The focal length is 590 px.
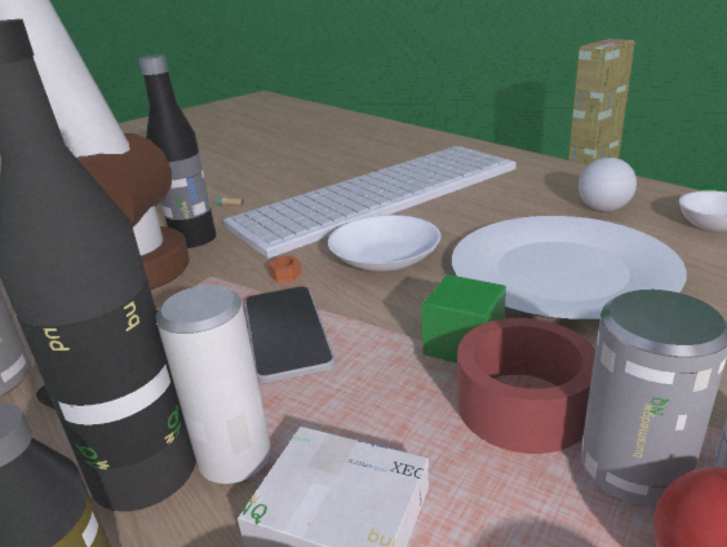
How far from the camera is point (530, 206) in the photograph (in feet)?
2.62

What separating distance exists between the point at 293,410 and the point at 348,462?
10.0 centimetres

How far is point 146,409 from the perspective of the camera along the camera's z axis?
0.37 m

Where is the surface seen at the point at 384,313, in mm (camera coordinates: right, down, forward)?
(20, 40, 591)

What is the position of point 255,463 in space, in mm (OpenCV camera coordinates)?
(-75, 131, 405)

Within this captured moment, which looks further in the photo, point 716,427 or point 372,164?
point 372,164

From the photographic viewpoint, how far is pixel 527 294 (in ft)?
1.95

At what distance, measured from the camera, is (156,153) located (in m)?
0.68

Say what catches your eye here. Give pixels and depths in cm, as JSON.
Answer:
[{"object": "nut", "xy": [284, 268], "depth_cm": 65.6}, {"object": "plate", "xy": [567, 263], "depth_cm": 64.7}, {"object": "bowl", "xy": [384, 242], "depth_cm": 72.5}, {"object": "block", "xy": [459, 313], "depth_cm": 48.4}]

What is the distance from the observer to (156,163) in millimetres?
669

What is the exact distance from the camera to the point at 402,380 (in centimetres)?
49.5

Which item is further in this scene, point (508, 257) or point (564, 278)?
point (508, 257)

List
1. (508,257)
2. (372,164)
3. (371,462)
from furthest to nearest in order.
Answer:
1. (372,164)
2. (508,257)
3. (371,462)

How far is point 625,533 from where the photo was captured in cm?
35.7

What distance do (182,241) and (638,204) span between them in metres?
0.58

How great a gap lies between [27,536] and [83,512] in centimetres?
2.9

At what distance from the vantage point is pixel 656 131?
2.60 m

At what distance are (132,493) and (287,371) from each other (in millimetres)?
159
